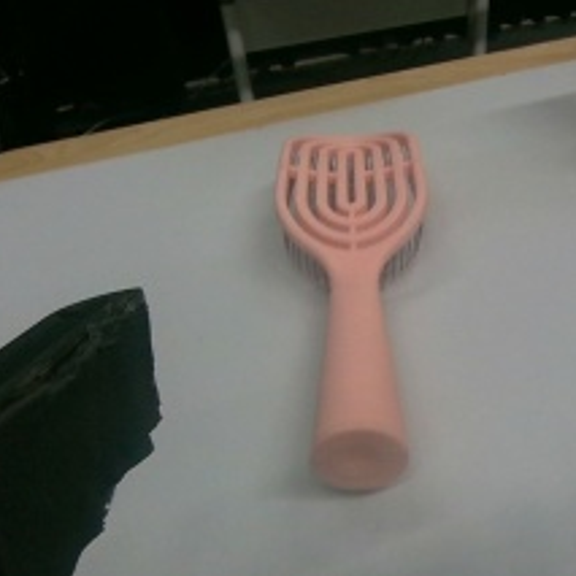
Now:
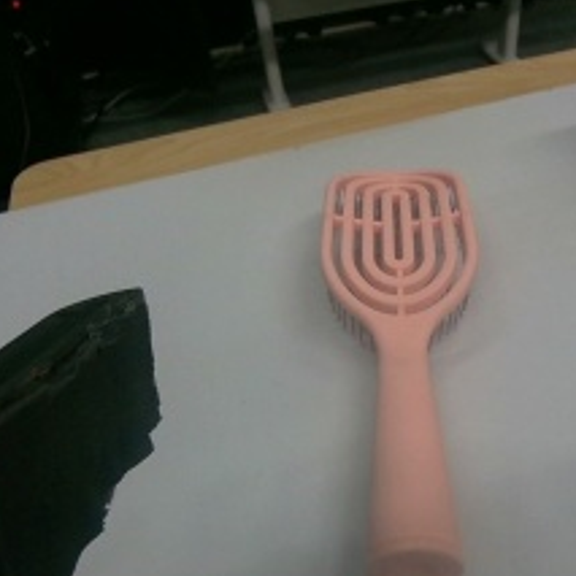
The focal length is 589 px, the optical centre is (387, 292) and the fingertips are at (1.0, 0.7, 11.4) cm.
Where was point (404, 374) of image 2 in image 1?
[354, 296]
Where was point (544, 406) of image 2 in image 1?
[495, 333]
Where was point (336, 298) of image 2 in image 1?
[291, 239]
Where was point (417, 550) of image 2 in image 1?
[359, 430]
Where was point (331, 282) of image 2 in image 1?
[286, 224]
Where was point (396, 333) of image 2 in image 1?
[347, 264]
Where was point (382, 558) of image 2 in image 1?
[325, 441]
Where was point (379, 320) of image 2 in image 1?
[332, 253]
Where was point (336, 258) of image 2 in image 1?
[291, 203]
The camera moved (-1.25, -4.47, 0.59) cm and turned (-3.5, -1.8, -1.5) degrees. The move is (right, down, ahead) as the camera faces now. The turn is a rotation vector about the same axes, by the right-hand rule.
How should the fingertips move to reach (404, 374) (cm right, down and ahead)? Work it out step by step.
Match in image 1: (354, 296)
Lens distortion: small
Corrected for the turn = (354, 296) rotated by (3.5, 1.8, 1.5) degrees = (373, 259)
Disparity in y = 259 - 374 = -115 px
Pixels from centre = 259 - 292 = -33 px
Depth = (focal length * move down - pixels from centre * move ahead) / disparity = (589 * (-4.47) - (-33) * 0.59) / (-115) = (-2632.83 - (-19.47)) / (-115) = -2613.36 / (-115) = 22.7 cm
Right of the camera = (x - centre x) * depth / focal length = (404 - 387) * 22.7 / 589 = 0.7 cm
Down from the camera = (y - centre y) * depth / focal length = (374 - 292) * 22.7 / 589 = 3.2 cm
From the fingertips = (right, down, depth) - fingertips = (0.7, 3.2, 22.7) - (1.0, 0.7, 11.4) = (-0.3, 2.5, 11.3) cm
Between the fingers? no
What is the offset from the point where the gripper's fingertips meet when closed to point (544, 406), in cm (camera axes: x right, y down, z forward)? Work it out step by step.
Match in image 1: (495, 333)
Lens distortion: small
Corrected for the turn = (495, 333) rotated by (3.5, 1.8, 1.5) degrees = (513, 300)
Disparity in y = 300 - 406 = -106 px
Pixels from centre = 300 - 292 = 8 px
Depth = (focal length * move down - pixels from centre * move ahead) / disparity = (589 * (-4.47) - 8 * 0.59) / (-106) = (-2632.83 - 4.72) / (-106) = -2637.55 / (-106) = 24.9 cm
Right of the camera = (x - centre x) * depth / focal length = (544 - 387) * 24.9 / 589 = 6.6 cm
Down from the camera = (y - centre y) * depth / focal length = (406 - 292) * 24.9 / 589 = 4.8 cm
From the fingertips = (right, down, depth) - fingertips = (6.6, 4.8, 24.9) - (1.0, 0.7, 11.4) = (5.6, 4.1, 13.5) cm
Between the fingers? no
